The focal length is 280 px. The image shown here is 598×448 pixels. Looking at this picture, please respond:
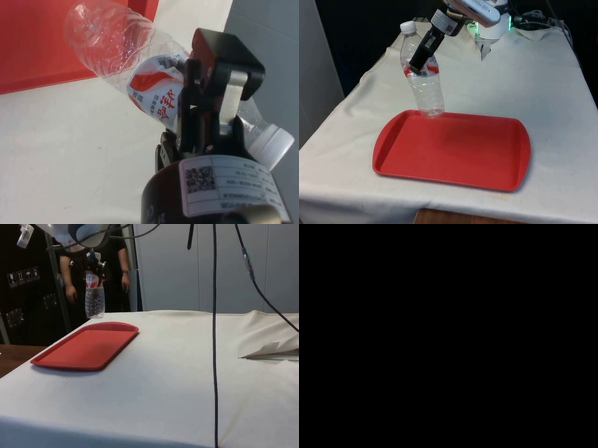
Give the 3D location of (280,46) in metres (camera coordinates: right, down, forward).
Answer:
(0.534, -0.294, 1.181)

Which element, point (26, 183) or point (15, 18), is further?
point (26, 183)

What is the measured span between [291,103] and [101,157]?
3.085 ft

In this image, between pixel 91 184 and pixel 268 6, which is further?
pixel 268 6

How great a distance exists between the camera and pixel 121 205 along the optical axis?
29.53 inches

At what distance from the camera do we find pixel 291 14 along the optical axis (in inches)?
42.92

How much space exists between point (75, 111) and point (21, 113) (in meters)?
0.086

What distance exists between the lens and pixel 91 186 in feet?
2.053

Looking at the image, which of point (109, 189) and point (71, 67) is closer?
point (71, 67)

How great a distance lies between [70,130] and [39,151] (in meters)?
0.062

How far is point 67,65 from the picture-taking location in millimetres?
418

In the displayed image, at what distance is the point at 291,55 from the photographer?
3.780 feet

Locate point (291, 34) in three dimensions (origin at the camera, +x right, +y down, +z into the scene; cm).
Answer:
(54.9, -32.2, 111.8)

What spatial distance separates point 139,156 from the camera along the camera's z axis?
0.672m

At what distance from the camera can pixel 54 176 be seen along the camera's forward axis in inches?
21.19

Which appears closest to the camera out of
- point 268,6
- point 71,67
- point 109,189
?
point 71,67

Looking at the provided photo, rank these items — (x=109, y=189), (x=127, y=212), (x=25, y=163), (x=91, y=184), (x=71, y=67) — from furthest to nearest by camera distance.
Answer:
(x=127, y=212), (x=109, y=189), (x=91, y=184), (x=25, y=163), (x=71, y=67)

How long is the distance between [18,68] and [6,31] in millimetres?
52

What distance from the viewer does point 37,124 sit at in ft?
1.479

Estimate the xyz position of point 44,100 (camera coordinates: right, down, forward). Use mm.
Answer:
(-161, -26, 433)

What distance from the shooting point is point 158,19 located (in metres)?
0.477

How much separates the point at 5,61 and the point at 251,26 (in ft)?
3.774

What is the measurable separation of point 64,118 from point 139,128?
0.601ft
